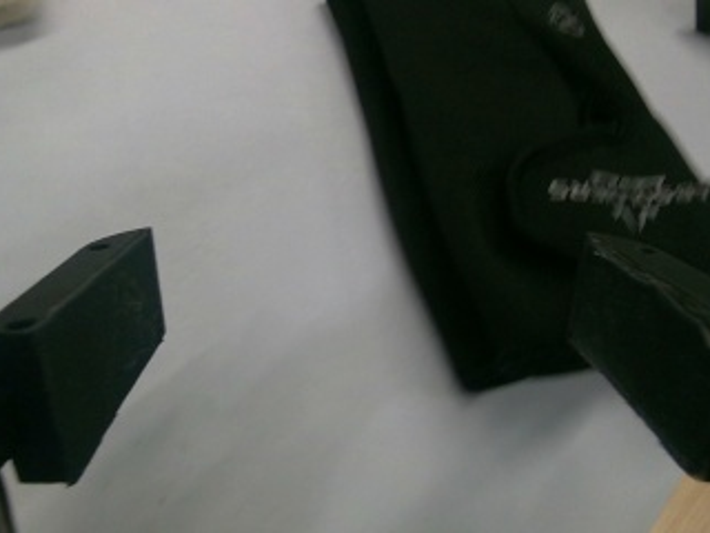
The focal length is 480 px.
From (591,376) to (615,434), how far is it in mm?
17

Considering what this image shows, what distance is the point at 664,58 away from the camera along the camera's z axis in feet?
0.81

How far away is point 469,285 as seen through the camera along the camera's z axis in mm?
142

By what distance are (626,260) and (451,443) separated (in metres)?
0.07

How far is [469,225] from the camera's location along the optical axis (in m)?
0.15

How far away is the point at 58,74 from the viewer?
0.535ft

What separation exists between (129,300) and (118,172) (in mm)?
83

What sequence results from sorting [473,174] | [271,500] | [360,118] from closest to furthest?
1. [271,500]
2. [473,174]
3. [360,118]

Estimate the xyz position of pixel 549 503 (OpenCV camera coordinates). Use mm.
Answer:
(51, 62, 127)

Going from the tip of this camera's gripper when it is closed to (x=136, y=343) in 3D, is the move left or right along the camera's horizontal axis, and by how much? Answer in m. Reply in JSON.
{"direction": "left", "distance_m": 0.040}

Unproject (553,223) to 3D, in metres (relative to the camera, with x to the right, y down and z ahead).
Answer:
(0.056, -0.012, 0.139)

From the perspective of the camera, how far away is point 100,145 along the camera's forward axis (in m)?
0.15

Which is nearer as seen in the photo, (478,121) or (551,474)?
(551,474)

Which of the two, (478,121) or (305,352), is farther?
(478,121)

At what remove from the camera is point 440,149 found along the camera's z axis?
162 mm

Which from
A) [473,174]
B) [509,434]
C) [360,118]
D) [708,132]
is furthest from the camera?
[708,132]

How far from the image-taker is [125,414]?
0.12m

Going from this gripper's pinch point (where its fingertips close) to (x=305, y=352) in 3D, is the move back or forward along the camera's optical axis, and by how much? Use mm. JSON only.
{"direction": "forward", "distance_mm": 25}

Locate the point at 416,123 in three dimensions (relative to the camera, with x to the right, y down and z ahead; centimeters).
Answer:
(2.1, -5.0, 16.8)

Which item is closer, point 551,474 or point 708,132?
point 551,474

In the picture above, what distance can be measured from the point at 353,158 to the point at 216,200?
5.2cm

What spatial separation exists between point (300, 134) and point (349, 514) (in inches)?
4.85

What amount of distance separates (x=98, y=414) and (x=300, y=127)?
0.13 meters

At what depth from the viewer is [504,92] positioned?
174 mm

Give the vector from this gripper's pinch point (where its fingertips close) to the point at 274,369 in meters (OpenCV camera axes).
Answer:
(-0.022, 0.032, 0.021)

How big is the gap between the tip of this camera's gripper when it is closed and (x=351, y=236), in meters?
0.05

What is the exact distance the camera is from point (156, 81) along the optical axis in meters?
0.17
